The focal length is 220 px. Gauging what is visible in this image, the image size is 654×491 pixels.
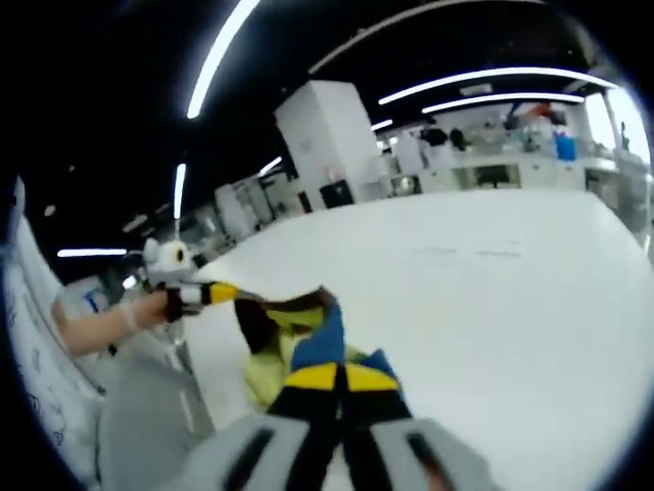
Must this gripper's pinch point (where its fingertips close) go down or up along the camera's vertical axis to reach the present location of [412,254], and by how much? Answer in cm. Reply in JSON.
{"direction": "up", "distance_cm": 8.1}

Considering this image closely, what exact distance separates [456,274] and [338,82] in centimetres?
356.8

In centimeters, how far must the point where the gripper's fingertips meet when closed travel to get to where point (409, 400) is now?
14.4

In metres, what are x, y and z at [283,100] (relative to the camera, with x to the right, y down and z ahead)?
(-0.856, -2.662, 2.656)

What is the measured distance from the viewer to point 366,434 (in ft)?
0.176

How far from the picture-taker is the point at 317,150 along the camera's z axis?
2.773 m

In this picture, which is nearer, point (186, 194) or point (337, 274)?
point (337, 274)

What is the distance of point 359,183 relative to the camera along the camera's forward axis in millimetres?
2807

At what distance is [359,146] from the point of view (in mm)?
2785

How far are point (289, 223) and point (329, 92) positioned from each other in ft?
7.595

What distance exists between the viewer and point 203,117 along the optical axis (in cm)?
238.1

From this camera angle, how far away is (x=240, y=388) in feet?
0.964

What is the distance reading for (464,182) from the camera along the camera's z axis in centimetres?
220.0

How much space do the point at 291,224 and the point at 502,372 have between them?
5.177ft

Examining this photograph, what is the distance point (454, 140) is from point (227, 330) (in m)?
5.961

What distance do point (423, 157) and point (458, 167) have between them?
426 mm

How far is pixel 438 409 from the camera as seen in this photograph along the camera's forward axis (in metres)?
0.174

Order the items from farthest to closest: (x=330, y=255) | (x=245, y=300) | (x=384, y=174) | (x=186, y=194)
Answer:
1. (x=186, y=194)
2. (x=384, y=174)
3. (x=330, y=255)
4. (x=245, y=300)

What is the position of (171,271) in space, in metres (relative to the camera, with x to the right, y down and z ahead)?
(-0.279, 0.011, 0.284)

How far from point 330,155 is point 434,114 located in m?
4.213

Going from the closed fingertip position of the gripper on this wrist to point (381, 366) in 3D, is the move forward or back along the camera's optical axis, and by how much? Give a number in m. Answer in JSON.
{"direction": "forward", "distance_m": 0.108}

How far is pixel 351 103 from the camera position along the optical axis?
2644mm

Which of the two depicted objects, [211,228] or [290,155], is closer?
[290,155]

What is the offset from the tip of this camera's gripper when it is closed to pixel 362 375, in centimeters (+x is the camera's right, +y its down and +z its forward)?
(0.1, -0.1, -3.3)

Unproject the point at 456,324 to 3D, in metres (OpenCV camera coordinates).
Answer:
(0.175, 0.088, 0.270)

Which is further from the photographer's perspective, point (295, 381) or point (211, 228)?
point (211, 228)

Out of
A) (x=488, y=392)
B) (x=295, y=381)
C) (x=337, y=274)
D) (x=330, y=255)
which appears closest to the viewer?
(x=295, y=381)
